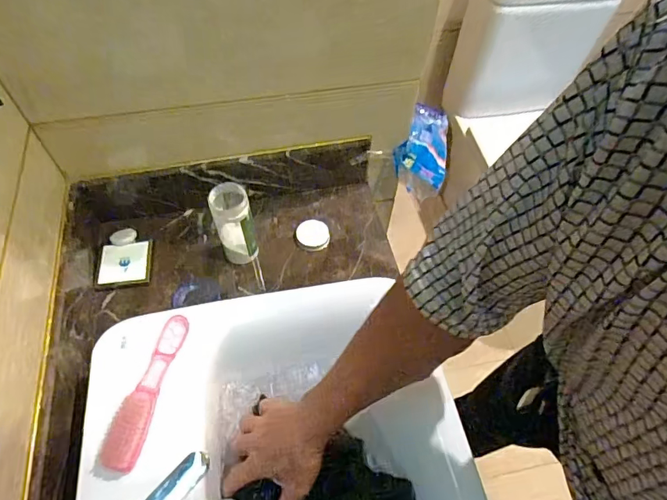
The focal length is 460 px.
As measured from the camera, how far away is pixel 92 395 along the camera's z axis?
56.8cm

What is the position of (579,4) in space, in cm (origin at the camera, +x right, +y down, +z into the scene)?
(65.2, -65.1, 123.5)

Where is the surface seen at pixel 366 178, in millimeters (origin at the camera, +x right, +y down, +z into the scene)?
(64, -139, 896)

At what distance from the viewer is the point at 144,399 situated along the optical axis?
55.4 cm

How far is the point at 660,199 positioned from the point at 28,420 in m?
0.630

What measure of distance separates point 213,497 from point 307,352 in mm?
218

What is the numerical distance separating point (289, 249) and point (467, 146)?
96.3cm

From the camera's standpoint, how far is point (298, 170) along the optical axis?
0.840 meters

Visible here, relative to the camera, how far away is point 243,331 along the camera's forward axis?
64.2 centimetres

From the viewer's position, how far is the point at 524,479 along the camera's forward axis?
1.250 metres

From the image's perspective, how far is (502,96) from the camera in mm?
1511

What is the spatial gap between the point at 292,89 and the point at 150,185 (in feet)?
0.963

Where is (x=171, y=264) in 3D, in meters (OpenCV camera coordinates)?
(-0.278, 0.024, 0.781)

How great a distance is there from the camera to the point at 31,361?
0.557 metres

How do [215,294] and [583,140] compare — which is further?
[215,294]

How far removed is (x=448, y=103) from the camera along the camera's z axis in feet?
4.880

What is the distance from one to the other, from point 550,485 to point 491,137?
98.2cm

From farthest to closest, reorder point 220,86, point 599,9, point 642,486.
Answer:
point 599,9
point 220,86
point 642,486

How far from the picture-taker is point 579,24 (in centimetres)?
134.1

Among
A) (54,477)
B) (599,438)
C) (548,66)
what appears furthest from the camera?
(548,66)

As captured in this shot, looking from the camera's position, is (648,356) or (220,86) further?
(220,86)

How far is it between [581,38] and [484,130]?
0.385 m
